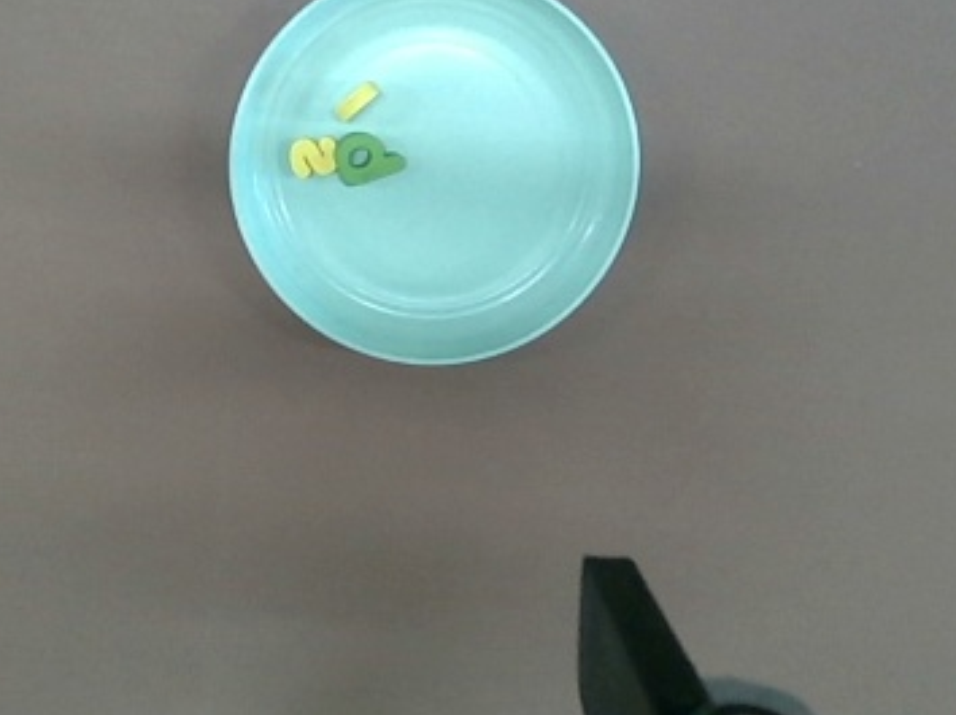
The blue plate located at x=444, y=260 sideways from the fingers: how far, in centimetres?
Right by 6.1 cm
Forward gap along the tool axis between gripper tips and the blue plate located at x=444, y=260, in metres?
About 0.375 m
